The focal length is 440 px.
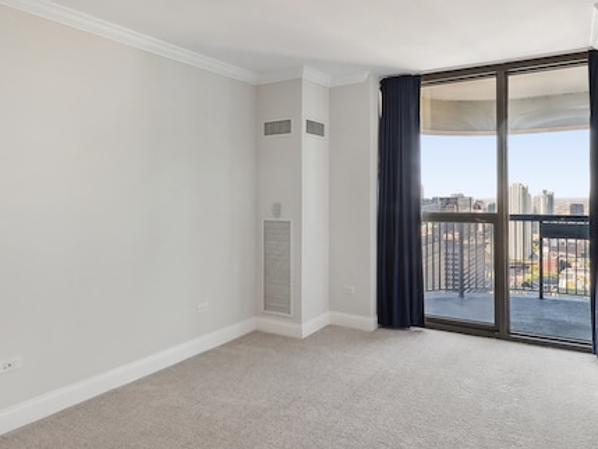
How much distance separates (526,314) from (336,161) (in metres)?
2.46

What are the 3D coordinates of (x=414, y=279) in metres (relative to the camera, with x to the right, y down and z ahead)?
(1.17, 0.55, 4.34)

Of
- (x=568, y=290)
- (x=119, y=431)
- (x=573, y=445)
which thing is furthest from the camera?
(x=568, y=290)

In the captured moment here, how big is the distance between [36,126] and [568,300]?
15.5ft

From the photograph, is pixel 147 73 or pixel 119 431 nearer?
pixel 119 431

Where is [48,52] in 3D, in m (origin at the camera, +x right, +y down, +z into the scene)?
(-1.60, -1.11, 2.92)

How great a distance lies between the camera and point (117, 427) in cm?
282

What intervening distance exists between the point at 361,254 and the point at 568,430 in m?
2.36

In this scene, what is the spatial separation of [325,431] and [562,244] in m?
2.89

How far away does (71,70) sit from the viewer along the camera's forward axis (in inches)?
120

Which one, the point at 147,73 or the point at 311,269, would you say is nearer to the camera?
the point at 147,73

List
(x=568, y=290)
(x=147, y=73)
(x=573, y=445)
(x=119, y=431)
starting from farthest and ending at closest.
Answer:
(x=568, y=290) → (x=147, y=73) → (x=119, y=431) → (x=573, y=445)

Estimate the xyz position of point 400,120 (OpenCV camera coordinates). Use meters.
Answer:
(1.03, -1.05, 4.27)

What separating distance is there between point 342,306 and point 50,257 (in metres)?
2.69

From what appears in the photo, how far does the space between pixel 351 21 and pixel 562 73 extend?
217cm

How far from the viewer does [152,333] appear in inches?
144

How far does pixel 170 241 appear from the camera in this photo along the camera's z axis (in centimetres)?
376

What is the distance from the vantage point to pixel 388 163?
4.36 m

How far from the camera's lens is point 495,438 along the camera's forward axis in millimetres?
2464

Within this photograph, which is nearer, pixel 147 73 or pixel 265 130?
pixel 147 73

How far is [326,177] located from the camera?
460cm

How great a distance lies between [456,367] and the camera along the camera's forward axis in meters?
3.46

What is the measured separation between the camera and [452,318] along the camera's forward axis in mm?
4407
